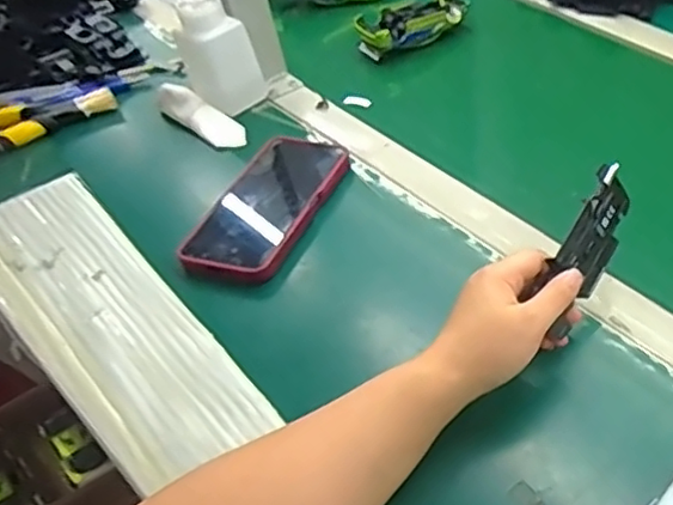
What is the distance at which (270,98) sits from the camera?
77.2 centimetres

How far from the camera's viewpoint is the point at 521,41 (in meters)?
0.840

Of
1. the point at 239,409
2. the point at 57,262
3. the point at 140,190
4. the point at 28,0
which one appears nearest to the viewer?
the point at 239,409

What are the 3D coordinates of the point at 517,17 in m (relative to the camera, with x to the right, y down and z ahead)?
(0.225, -0.285, 0.854)

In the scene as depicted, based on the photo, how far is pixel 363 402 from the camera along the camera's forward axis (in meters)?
0.409

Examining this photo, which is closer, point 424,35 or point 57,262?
point 57,262

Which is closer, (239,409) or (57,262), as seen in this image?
(239,409)

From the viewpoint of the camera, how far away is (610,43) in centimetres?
82.8

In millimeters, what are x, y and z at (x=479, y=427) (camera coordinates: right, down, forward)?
(92, 112, 429)

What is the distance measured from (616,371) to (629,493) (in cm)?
8.7

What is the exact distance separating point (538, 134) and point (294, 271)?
1.346ft

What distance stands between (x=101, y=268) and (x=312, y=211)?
6.71 inches

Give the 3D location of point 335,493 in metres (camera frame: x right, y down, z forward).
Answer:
(0.001, 0.133, 0.383)

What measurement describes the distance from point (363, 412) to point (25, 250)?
1.239 ft

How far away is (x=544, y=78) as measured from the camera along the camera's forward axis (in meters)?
0.838

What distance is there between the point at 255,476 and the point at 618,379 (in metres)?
0.236

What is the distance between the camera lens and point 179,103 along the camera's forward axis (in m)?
0.751

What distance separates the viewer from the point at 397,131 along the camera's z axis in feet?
2.742

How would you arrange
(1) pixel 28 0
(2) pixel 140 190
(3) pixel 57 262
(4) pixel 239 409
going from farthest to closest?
(1) pixel 28 0 → (2) pixel 140 190 → (3) pixel 57 262 → (4) pixel 239 409

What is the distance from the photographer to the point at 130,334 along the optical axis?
562 mm

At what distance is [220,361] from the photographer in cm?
52.6

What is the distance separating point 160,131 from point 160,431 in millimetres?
382
